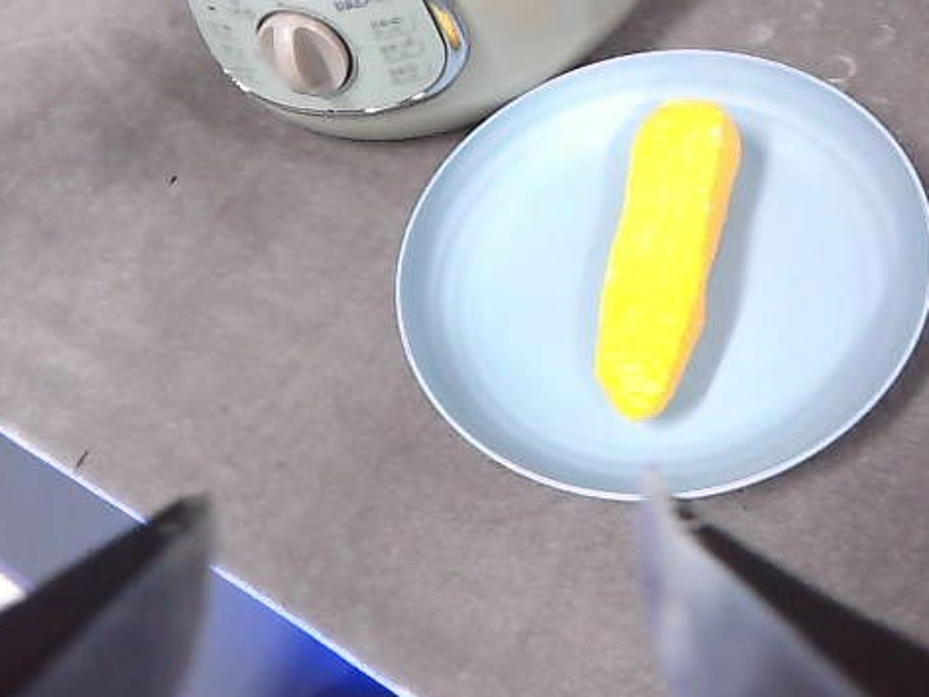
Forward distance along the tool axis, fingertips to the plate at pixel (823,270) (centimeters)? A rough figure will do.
21 cm.

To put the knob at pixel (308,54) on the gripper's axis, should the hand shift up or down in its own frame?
Up.

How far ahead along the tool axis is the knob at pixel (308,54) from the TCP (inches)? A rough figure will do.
10 in.

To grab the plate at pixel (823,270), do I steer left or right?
Right.

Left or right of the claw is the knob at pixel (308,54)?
Left.

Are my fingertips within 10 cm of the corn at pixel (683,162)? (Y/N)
N.

